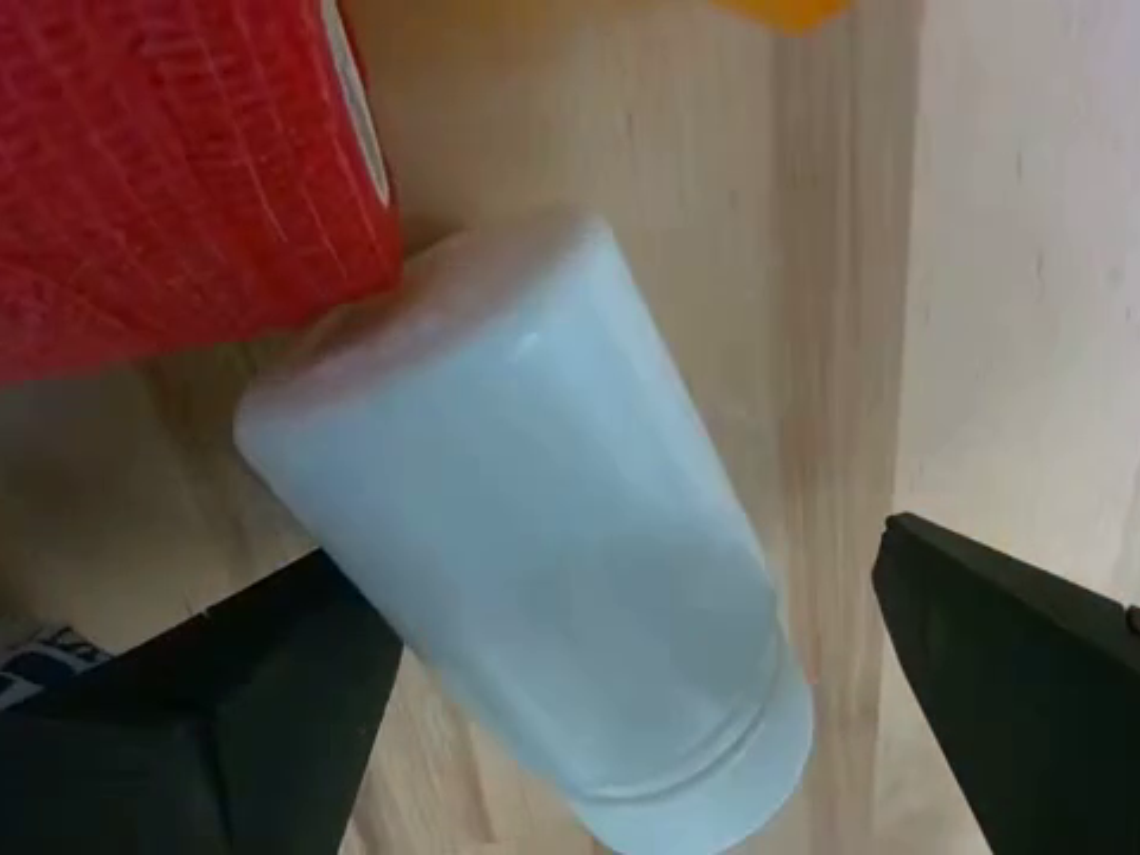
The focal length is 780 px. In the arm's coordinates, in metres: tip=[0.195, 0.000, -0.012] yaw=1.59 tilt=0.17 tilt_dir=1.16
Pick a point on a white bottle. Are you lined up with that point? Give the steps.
White bottle: pixel (549, 523)
Spot straight below the gripper: (664, 556)
Gap right in the picture ≈ -0.018 m
Gap up in the picture ≈ 0.022 m
Picture right, in the arm's axes = (cos(yaw), sin(yaw)) = (cos(1.59), sin(1.59)) = (-0.019, 1.000)
Picture up, in the arm's axes = (-sin(yaw), cos(yaw)) = (-1.000, -0.019)
Move = gap right * picture right + gap up * picture up = -0.018 * (-0.019, 1.000) + 0.022 * (-1.000, -0.019) = (-0.022, -0.018) m
Target = tip + move = (0.195, 0.000) + (-0.022, -0.018) = (0.173, -0.018) m
Distance to move = sqrt((-0.022)^2 + (-0.018)^2) = 0.028 m
Lined up (within 0.02 m)? 0.028 >= 0.02, so no
